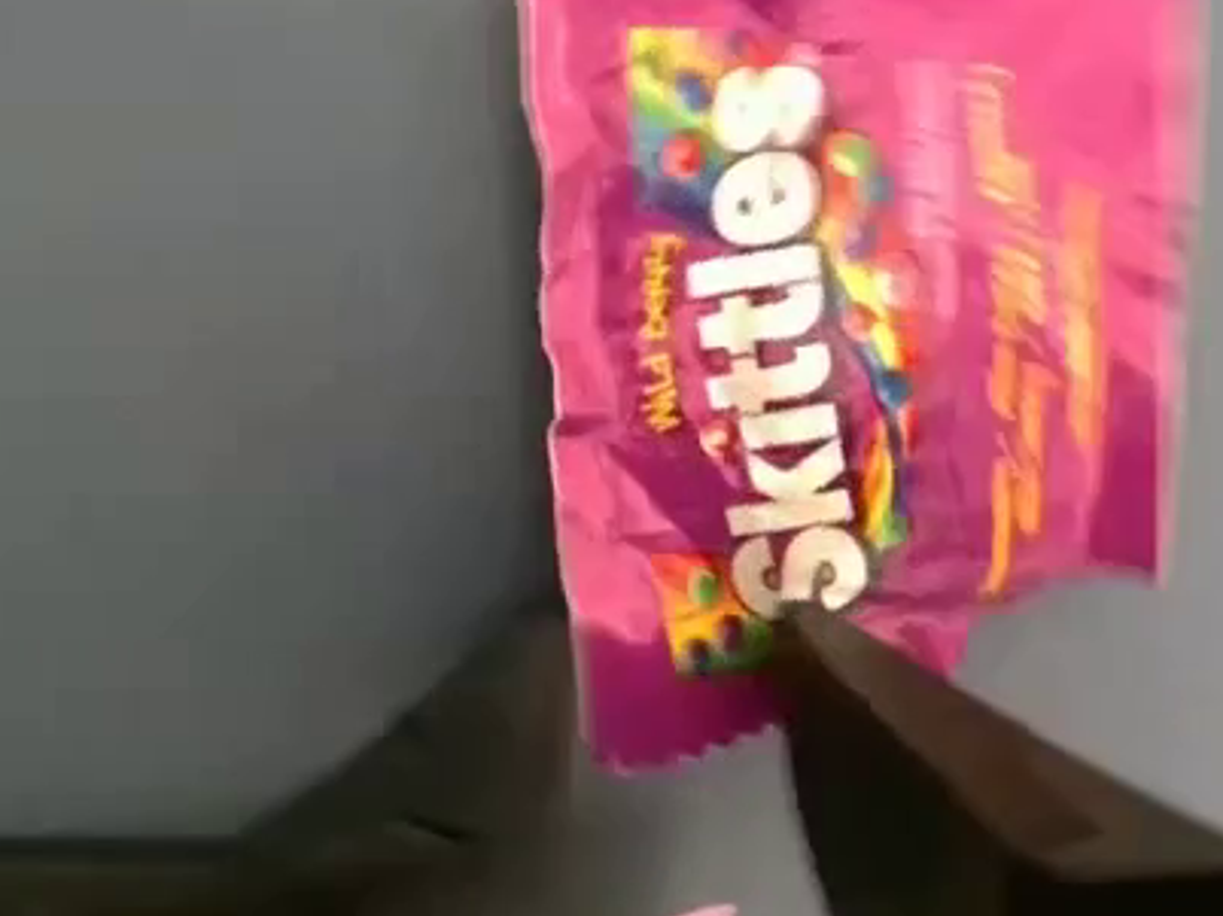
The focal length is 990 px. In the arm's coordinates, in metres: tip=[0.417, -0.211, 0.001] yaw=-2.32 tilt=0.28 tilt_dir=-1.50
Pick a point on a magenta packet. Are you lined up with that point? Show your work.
Magenta packet: pixel (865, 104)
Spot straight below the gripper: (682, 627)
Offset right in the image ≈ 0.015 m
Offset up in the image ≈ 0.055 m
Image right, in the arm's axes = (cos(yaw), sin(yaw)) = (cos(-2.32), sin(-2.32)) = (-0.681, -0.732)
Image up, in the arm's axes = (-sin(yaw), cos(yaw)) = (0.732, -0.681)
Move = offset right × image right + offset up × image up = 0.015 × (-0.681, -0.732) + 0.055 × (0.732, -0.681) = (0.030, -0.048) m
Target = tip + move = (0.417, -0.211) + (0.030, -0.048) = (0.447, -0.259) m
Length of the move = √(0.030² + (-0.048)²) = 0.057 m
Lined up (within 0.02 m)? 0.057 ≥ 0.02, so no
